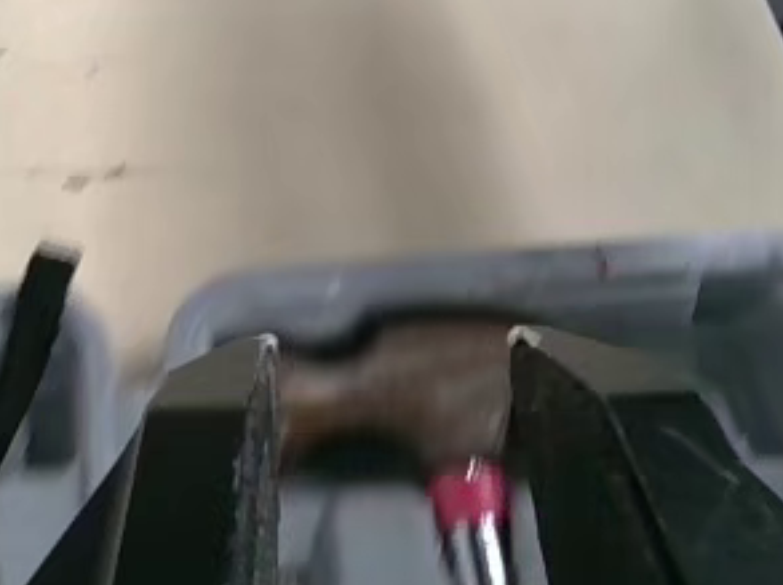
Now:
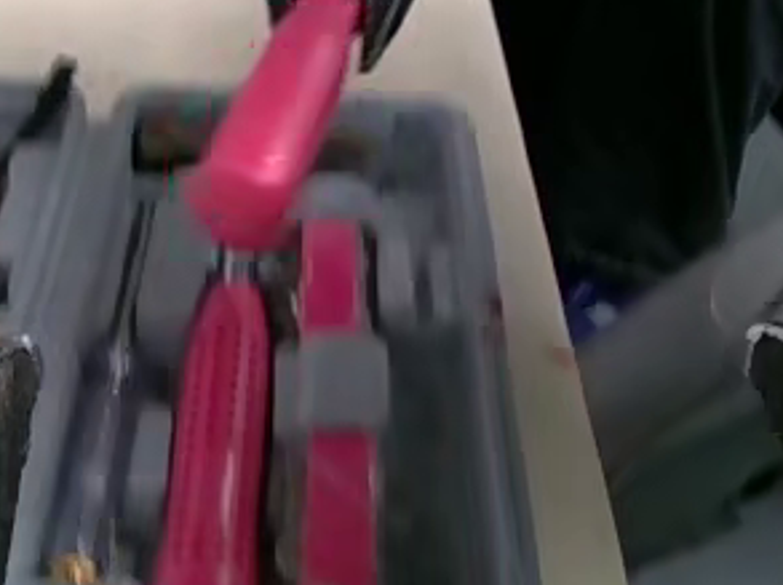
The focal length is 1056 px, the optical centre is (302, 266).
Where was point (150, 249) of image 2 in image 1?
out of view
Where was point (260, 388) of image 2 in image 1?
out of view
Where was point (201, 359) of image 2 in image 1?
out of view
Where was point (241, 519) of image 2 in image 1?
out of view
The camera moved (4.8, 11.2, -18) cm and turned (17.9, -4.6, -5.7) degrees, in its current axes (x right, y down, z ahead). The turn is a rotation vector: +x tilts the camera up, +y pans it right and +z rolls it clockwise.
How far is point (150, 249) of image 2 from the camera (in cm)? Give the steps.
Match in image 1: out of view, so can't triangulate
Depth ≈ 29.4 cm
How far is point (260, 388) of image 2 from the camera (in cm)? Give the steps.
Match in image 1: out of view, so can't triangulate
Depth ≈ 26.2 cm
